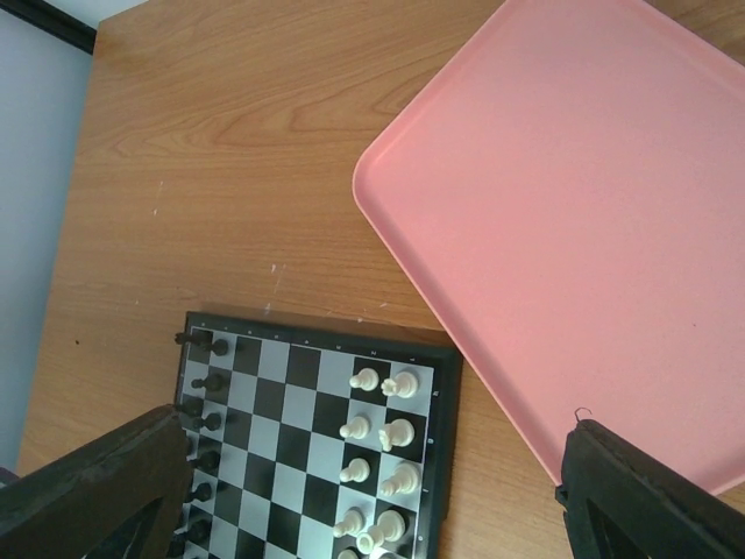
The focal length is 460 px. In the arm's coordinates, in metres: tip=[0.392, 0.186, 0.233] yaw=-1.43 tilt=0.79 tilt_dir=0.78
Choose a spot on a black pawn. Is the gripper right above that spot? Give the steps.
Black pawn: at (213, 381)
Going straight down, the gripper lands at: (563, 383)
Error right in the image: about -0.296 m
Error up in the image: about -0.011 m
Image right, in the arm's axes = (cos(yaw), sin(yaw)) = (cos(-1.43), sin(-1.43)) = (0.140, -0.990)
Image up, in the arm's axes = (-sin(yaw), cos(yaw)) = (0.990, 0.140)
Move = error right * image right + error up * image up = -0.296 * (0.140, -0.990) + (-0.011) * (0.990, 0.140) = (-0.052, 0.291) m
New position = tip + move = (0.392, 0.186) + (-0.052, 0.291) = (0.340, 0.477) m
Distance to move = sqrt((-0.052)^2 + 0.291^2) = 0.296 m
Lined up (within 0.02 m)? 0.296 >= 0.02, so no
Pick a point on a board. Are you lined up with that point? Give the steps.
Board: at (283, 402)
Going straight down, the gripper lands at: (563, 383)
Error right in the image: about -0.213 m
Error up in the image: about -0.023 m
Image right, in the arm's axes = (cos(yaw), sin(yaw)) = (cos(-1.43), sin(-1.43)) = (0.140, -0.990)
Image up, in the arm's axes = (-sin(yaw), cos(yaw)) = (0.990, 0.140)
Move = error right * image right + error up * image up = -0.213 * (0.140, -0.990) + (-0.023) * (0.990, 0.140) = (-0.053, 0.208) m
New position = tip + move = (0.392, 0.186) + (-0.053, 0.208) = (0.339, 0.394) m
Distance to move = sqrt((-0.053)^2 + 0.208^2) = 0.215 m
Lined up (within 0.02 m)? 0.215 >= 0.02, so no
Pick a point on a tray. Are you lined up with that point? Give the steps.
Tray: at (554, 191)
Going straight down, the gripper lands at: (563, 383)
Error right in the image: about 0.001 m
Error up in the image: about 0.122 m
Image right, in the arm's axes = (cos(yaw), sin(yaw)) = (cos(-1.43), sin(-1.43)) = (0.140, -0.990)
Image up, in the arm's axes = (-sin(yaw), cos(yaw)) = (0.990, 0.140)
Move = error right * image right + error up * image up = 0.001 * (0.140, -0.990) + 0.122 * (0.990, 0.140) = (0.121, 0.016) m
New position = tip + move = (0.392, 0.186) + (0.121, 0.016) = (0.513, 0.202) m
Distance to move = sqrt(0.121^2 + 0.016^2) = 0.122 m
Lined up (within 0.02 m)? 0.122 >= 0.02, so no
